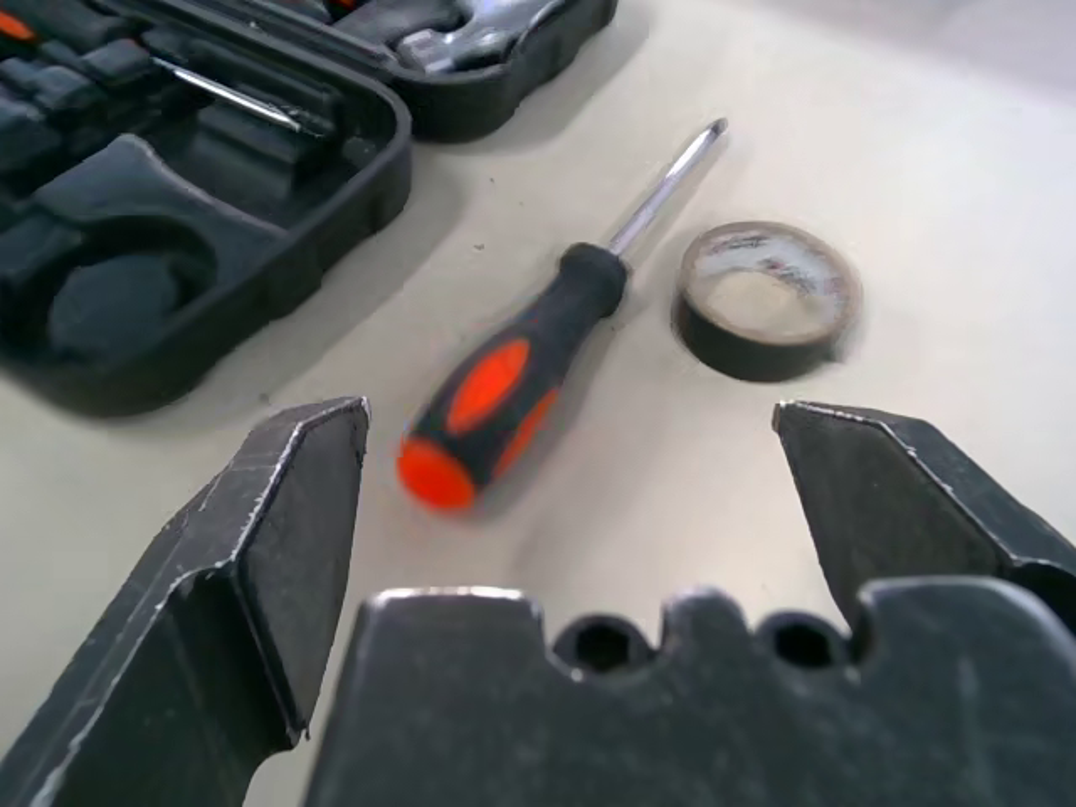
Q1. I'd like to know the width of the tape roll at (767, 301). (in mm) No need to be exact.
A1. Somewhere near 49 mm.

Q2. Which of the black-and-orange screwdriver at (479, 421) and the tape roll at (767, 301) is the camera farther from?
A2. The tape roll, it's more distant.

Q3. Calculate the distance from the hammer at (495, 26) to the tape roll at (767, 301). (in mm) No need to be exact.
A3. About 148 mm, straight-line.

